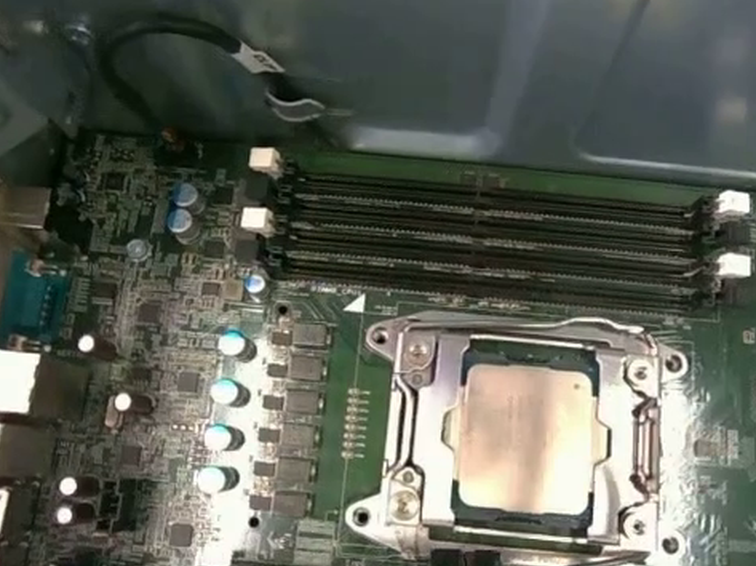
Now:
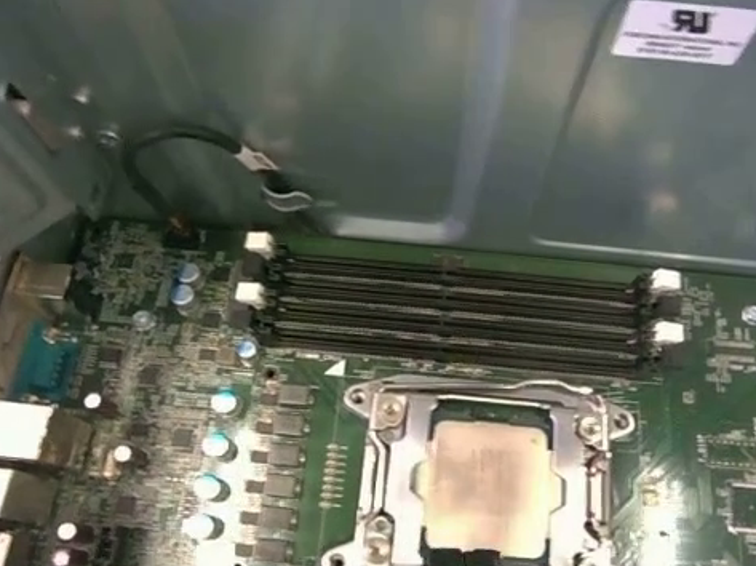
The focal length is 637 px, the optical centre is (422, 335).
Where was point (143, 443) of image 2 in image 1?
[146, 388]
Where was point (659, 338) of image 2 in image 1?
[723, 271]
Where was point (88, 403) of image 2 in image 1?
[82, 346]
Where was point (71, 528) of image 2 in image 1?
[71, 483]
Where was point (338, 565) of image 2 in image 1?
[362, 519]
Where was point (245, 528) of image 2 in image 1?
[260, 480]
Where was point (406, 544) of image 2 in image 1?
[437, 498]
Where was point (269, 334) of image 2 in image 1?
[279, 267]
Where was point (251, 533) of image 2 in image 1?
[268, 485]
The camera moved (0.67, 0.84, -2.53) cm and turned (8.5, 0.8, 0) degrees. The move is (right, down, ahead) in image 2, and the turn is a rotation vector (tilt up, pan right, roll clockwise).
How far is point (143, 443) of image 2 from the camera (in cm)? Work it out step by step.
Match in image 1: (146, 388)
Lens distortion: small
Corrected for the turn = (146, 388) rotated by (-8.5, -0.8, 0) degrees = (129, 486)
Shift in y = 486 - 443 = 43 px
Pixels from centre = 486 - 335 = 151 px
Depth = (focal length × move down - pixels from centre × move ahead) / shift = (637 × 0.84 - 151 × (-2.53)) / 43 = (535.08 - (-382.03)) / 43 = 917.11 / 43 = 21.3 cm
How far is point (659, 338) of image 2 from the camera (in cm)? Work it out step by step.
Match in image 1: (723, 271)
Lens distortion: small
Corrected for the turn = (723, 271) rotated by (-8.5, -0.8, 0) degrees = (711, 366)
Shift in x = 711 - 659 = 52 px
Pixels from centre = 711 - 422 = 289 px
Depth = (focal length × move right - pixels from centre × move ahead) / shift = (637 × 0.67 - 289 × (-2.53)) / 52 = (426.79 - (-731.17)) / 52 = 1157.96 / 52 = 22.3 cm
